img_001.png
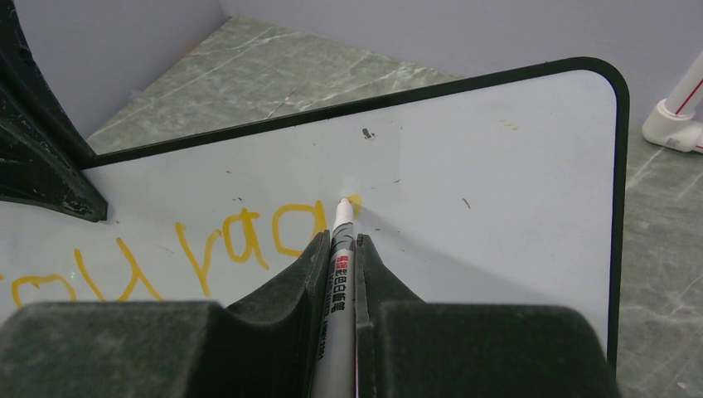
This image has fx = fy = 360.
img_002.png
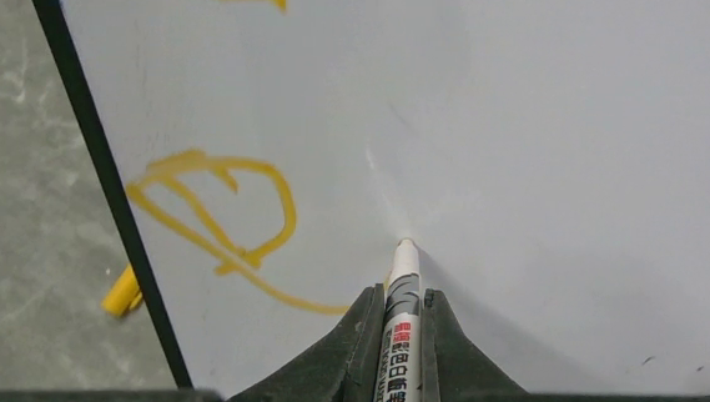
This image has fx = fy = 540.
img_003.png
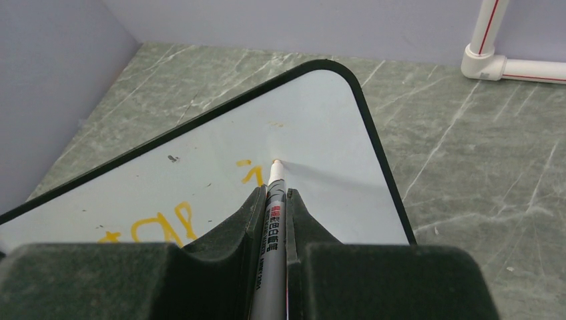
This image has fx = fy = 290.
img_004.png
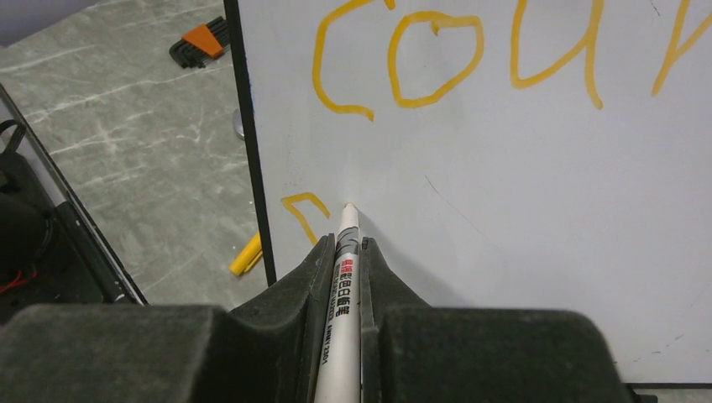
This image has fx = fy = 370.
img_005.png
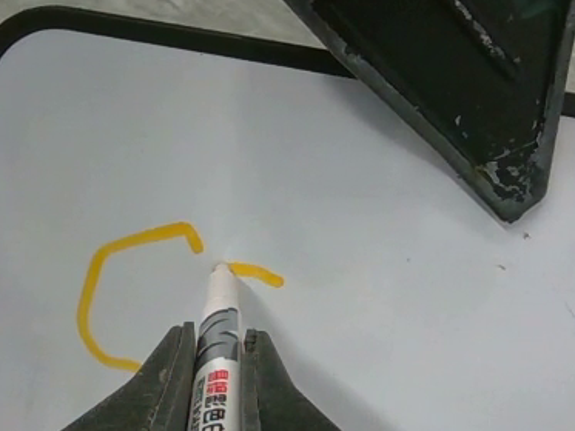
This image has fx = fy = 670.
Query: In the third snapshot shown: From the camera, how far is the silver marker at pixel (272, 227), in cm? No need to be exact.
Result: 11 centimeters or so.
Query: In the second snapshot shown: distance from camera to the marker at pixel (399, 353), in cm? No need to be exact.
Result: Its depth is about 11 centimeters.
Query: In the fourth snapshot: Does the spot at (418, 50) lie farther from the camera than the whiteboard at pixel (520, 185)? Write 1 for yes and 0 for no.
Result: 0
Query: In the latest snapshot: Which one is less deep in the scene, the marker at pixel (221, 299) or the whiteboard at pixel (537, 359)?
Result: The marker is closest.
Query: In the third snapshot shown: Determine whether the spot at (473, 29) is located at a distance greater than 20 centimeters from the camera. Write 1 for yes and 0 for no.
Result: 1
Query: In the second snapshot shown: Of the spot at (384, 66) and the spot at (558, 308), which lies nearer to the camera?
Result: The spot at (384, 66) sits closer.
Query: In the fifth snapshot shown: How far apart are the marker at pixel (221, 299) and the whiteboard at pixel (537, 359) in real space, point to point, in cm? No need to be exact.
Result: ~9 centimeters
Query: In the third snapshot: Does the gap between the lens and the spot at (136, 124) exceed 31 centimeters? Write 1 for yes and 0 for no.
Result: 1
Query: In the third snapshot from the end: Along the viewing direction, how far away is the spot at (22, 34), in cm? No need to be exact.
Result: Roughly 58 centimeters.
